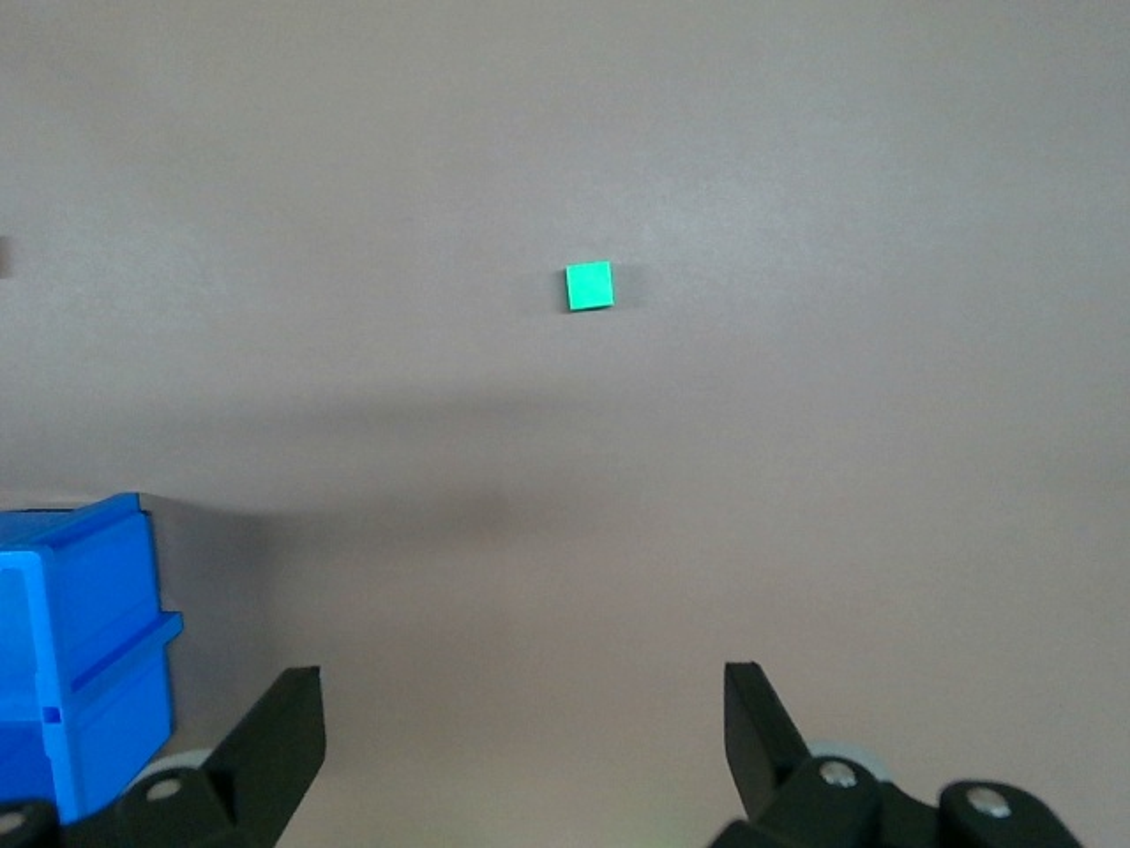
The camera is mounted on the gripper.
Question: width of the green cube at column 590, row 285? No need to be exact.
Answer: Probably around 4 cm.

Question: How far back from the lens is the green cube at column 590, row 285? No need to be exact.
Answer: Estimated at 54 cm.

